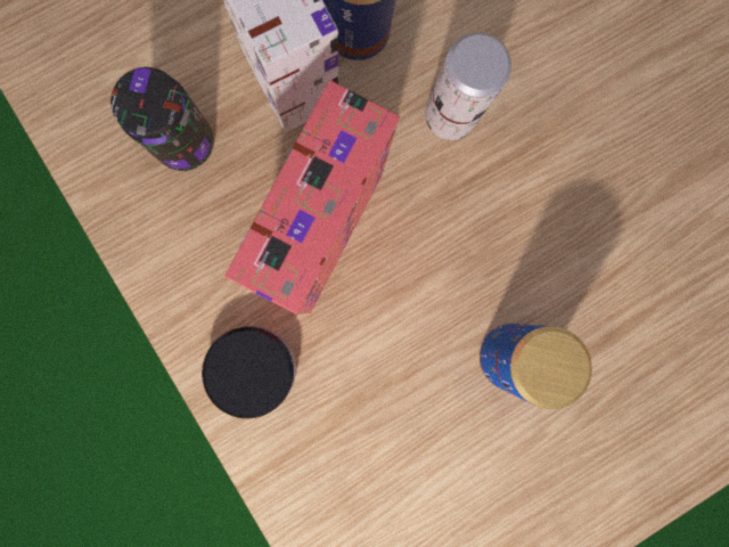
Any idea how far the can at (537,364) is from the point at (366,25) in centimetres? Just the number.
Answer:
33
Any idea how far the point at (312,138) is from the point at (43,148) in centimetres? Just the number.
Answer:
34
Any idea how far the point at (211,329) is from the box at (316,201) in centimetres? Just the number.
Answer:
24
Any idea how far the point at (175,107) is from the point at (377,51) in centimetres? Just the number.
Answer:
22
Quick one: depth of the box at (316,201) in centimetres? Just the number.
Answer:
42
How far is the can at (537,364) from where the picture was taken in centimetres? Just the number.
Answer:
49
